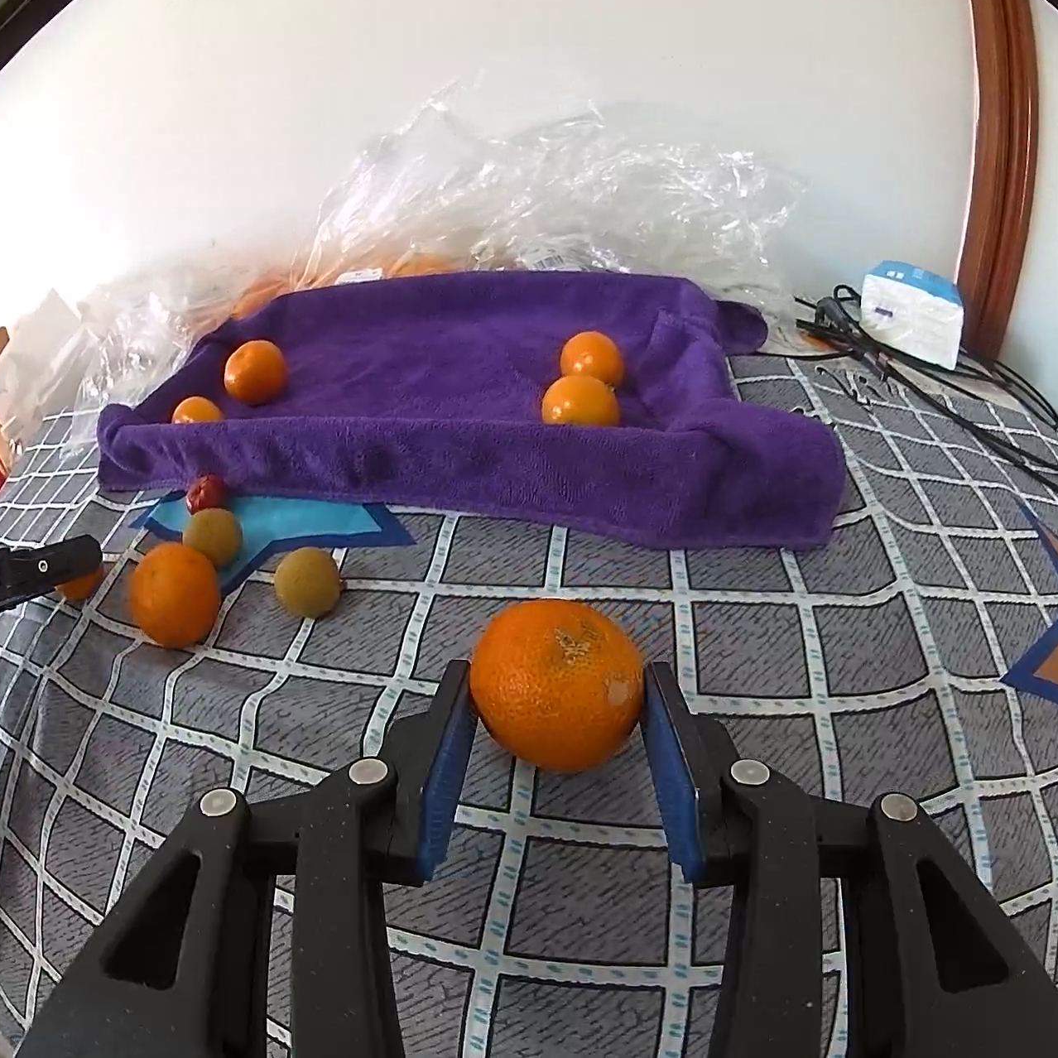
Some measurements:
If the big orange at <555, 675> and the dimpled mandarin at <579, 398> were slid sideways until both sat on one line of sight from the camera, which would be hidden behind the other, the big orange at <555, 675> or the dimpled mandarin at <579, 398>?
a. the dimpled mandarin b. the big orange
a.
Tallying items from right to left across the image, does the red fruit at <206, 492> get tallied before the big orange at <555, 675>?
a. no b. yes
a.
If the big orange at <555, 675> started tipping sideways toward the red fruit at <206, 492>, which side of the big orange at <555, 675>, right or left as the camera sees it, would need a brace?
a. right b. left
b.
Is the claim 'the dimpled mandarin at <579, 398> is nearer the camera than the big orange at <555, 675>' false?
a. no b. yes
b.
